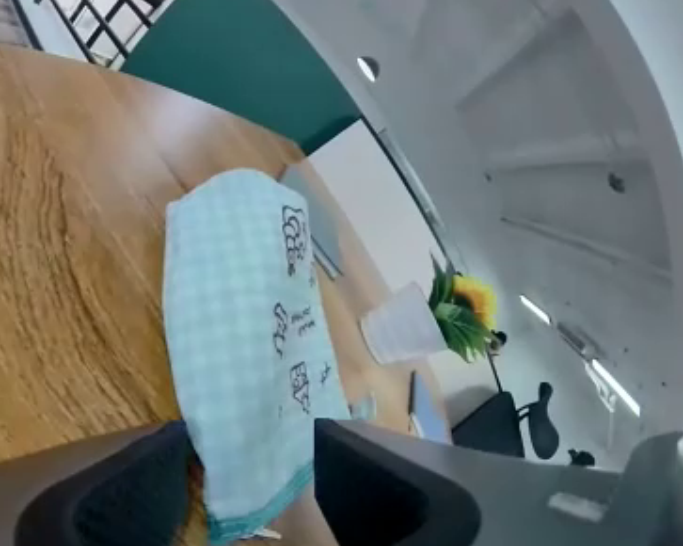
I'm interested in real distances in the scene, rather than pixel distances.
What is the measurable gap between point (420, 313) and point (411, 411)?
195 millimetres

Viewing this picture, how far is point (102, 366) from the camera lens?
7.7 cm

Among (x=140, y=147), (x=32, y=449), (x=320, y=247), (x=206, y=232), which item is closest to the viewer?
(x=32, y=449)

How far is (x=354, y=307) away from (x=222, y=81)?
79.8cm

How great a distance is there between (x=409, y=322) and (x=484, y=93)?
468.6cm

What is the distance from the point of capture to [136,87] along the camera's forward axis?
7.27 inches

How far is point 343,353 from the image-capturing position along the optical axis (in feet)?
1.008

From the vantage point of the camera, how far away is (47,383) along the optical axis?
0.056m

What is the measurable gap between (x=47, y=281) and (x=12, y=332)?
0.083 feet

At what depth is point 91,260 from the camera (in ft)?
0.296

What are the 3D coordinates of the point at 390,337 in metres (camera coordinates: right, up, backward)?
(0.068, -0.087, -0.390)

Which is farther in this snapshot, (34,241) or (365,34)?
(365,34)

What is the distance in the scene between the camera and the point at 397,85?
4.916 metres

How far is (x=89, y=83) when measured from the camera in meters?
0.129

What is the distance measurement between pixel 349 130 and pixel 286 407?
85.4 centimetres

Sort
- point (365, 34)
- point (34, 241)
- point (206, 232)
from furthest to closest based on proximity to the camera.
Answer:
point (365, 34) > point (206, 232) > point (34, 241)

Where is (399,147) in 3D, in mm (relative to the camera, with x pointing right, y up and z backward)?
(1154, 2303, -5242)

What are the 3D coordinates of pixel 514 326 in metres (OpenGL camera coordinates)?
(3.524, -1.033, -5.641)

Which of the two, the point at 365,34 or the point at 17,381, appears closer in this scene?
the point at 17,381

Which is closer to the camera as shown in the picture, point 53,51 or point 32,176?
point 32,176

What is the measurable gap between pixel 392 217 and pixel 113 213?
839mm

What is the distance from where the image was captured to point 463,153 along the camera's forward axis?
519.9cm

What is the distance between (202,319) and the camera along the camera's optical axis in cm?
10.8
